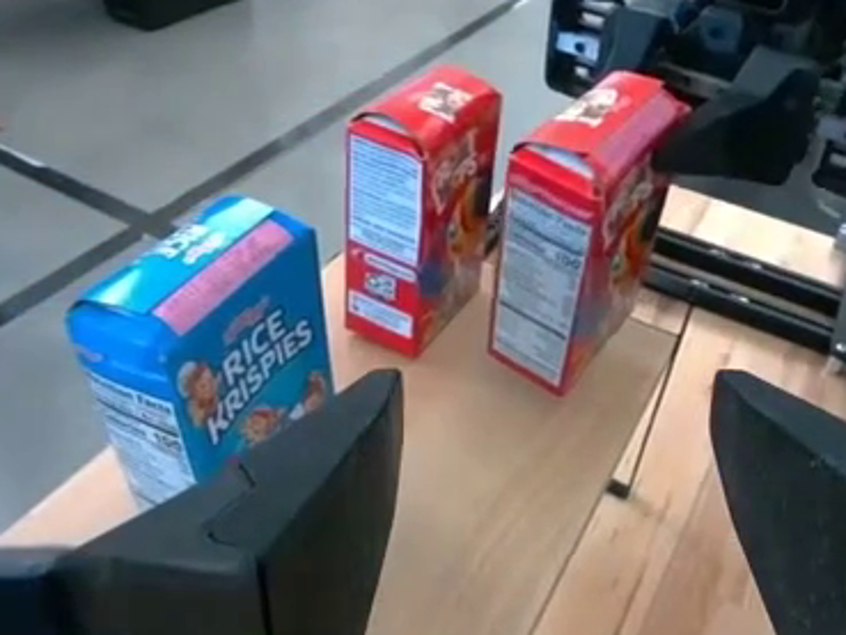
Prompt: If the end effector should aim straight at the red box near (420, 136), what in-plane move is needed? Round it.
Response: Lining the jaws up with the red box near (420, 136) requires a translation of 4 centimeters left and 1 centimeter up.

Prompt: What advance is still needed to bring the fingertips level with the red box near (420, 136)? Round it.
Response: The axial distance from the jaws to the red box near (420, 136) is 21 centimeters.

